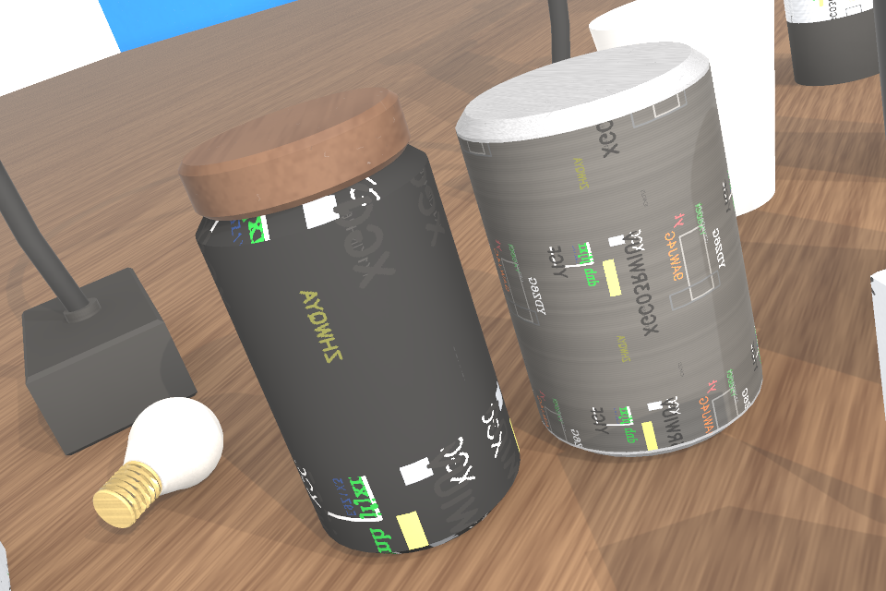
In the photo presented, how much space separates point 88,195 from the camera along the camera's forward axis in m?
0.977

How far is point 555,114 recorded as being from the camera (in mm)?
221

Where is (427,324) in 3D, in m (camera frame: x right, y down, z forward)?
(-0.004, 0.008, 0.227)

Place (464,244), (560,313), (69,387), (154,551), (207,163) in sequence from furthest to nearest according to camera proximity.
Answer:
(464,244), (69,387), (154,551), (560,313), (207,163)

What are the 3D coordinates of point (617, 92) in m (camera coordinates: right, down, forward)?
(0.044, -0.051, 0.219)

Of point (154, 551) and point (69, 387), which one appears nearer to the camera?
point (154, 551)

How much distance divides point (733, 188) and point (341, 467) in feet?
0.802

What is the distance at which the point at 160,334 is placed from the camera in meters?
0.384

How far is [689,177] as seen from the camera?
0.751ft

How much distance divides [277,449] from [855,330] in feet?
0.698

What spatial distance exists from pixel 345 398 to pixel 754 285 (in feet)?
0.615

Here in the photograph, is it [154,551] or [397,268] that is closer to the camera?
[397,268]

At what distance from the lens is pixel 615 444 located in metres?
0.260

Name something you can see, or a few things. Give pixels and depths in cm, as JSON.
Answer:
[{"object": "bulb", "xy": [161, 458], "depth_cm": 30.4}, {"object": "jar", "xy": [356, 318], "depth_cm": 21.8}]

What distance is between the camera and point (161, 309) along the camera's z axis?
1.734 ft

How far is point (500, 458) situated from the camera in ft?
0.834

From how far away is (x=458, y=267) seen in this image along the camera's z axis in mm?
242

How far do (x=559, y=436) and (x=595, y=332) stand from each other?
48 millimetres
